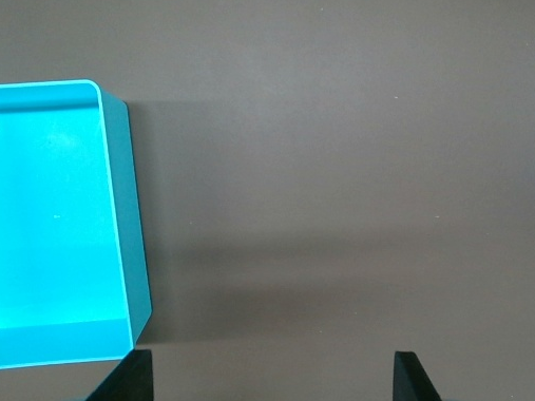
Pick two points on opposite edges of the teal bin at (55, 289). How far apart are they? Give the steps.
Physical size ≈ 32.5 cm
Opposite edges: (39, 82), (56, 362)
Size in the image = √((56 − 39)² + (362 − 82)²) = 281 px
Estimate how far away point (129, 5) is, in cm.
52.2
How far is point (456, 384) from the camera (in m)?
0.619
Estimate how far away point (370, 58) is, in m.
0.546
